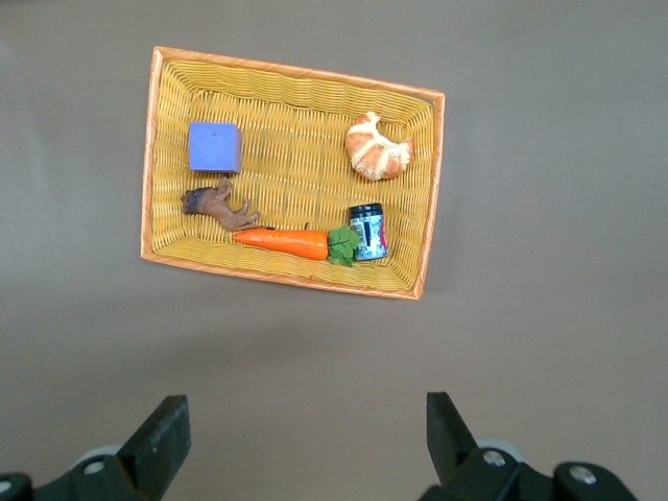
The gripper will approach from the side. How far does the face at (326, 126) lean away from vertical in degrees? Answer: 87°
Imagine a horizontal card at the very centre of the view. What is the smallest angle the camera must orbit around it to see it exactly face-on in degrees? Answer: 3°
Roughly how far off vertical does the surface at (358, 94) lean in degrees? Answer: 23°
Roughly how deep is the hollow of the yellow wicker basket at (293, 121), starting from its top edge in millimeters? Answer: 70 mm
